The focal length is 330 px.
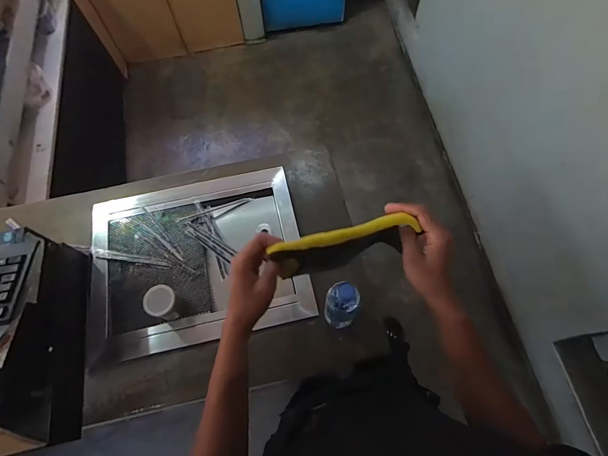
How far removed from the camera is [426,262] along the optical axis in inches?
18.45

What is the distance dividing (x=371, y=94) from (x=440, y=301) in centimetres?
211.6

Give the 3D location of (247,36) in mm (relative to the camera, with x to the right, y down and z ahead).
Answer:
(-423, -1445, 2514)

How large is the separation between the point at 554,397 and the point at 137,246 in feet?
5.718

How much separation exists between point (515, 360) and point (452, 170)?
106.6 cm

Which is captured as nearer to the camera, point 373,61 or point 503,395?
point 503,395

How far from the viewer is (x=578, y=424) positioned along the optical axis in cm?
132.0

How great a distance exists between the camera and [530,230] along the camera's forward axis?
1497mm

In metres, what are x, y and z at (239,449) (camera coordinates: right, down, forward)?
(-0.087, 0.301, 0.452)

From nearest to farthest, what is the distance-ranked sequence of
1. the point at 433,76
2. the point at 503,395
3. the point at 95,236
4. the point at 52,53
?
the point at 503,395 < the point at 95,236 < the point at 52,53 < the point at 433,76

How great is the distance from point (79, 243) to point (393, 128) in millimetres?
1803

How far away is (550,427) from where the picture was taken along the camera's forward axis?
145.0 cm

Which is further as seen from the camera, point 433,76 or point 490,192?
point 433,76

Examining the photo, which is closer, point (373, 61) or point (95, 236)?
point (95, 236)

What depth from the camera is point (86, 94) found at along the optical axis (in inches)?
81.74

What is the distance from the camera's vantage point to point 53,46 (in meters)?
1.590

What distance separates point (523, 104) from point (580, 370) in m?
1.136

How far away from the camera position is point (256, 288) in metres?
0.464

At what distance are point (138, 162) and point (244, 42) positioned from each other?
49.28 inches

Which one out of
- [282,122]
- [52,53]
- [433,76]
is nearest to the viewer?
[52,53]

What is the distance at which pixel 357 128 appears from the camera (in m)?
2.216

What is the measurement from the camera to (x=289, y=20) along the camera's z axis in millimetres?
2501

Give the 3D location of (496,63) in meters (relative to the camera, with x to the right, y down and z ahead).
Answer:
(0.919, -0.785, 1.588)
